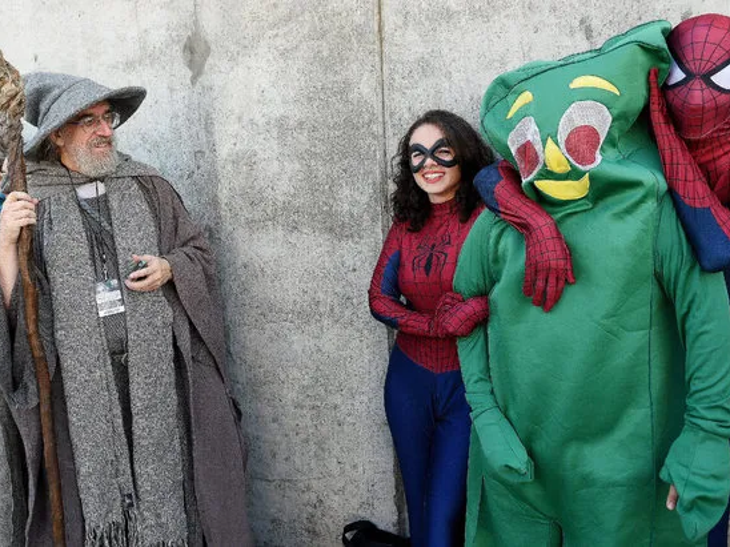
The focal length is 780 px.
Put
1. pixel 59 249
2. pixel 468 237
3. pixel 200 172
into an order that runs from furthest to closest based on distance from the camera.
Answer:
pixel 200 172, pixel 59 249, pixel 468 237

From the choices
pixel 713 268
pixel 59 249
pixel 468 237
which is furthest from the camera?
pixel 59 249

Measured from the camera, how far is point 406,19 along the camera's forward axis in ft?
10.1

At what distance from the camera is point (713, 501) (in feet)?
6.22

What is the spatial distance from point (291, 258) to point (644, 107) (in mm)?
1784

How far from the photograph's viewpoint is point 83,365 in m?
2.77

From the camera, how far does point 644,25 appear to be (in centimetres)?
204

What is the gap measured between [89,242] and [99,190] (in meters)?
0.22

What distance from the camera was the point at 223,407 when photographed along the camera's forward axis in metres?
3.05

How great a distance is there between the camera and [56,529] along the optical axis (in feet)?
8.82

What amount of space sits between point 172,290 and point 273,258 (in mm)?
588

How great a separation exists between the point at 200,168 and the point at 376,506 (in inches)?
67.3

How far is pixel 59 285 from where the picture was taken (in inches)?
109

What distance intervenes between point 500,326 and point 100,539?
170 cm

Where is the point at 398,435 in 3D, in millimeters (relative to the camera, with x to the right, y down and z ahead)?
(127, 609, 2922)

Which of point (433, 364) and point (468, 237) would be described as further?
point (433, 364)

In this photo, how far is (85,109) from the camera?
285cm

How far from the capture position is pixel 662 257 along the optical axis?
1940 mm

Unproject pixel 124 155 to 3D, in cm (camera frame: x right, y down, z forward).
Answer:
(-94, -47, 309)

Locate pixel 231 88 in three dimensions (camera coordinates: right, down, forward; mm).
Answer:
(-577, -798, 3377)

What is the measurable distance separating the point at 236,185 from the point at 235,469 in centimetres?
121

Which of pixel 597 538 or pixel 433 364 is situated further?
pixel 433 364
